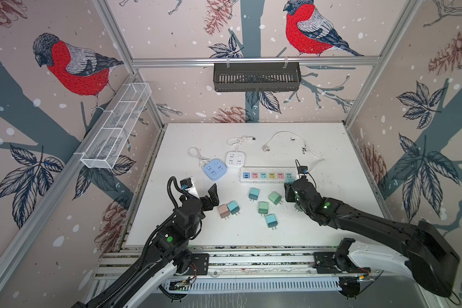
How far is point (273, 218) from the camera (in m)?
0.847
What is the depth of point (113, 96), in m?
0.858
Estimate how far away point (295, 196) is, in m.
0.667
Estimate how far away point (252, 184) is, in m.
0.962
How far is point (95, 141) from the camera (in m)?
0.693
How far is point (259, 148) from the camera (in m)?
1.106
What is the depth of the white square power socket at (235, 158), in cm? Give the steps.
Actual size ≈ 10.4 cm
Edge pixels: (225, 158), (245, 158)
Size in the image = 245 − 225 = 20 px
Focal length ≈ 200 px
Depth = focal length × actual size ÷ size in the image = 200 × 10.4 ÷ 20 = 104.0 cm
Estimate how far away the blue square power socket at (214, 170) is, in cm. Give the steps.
Actual size ≈ 10.4 cm
Edge pixels: (207, 177), (222, 162)
Size in the image = √((222 − 207)² + (177 − 162)²) = 21 px
Depth = focal length × actual size ÷ size in the image = 200 × 10.4 ÷ 21 = 99.0 cm
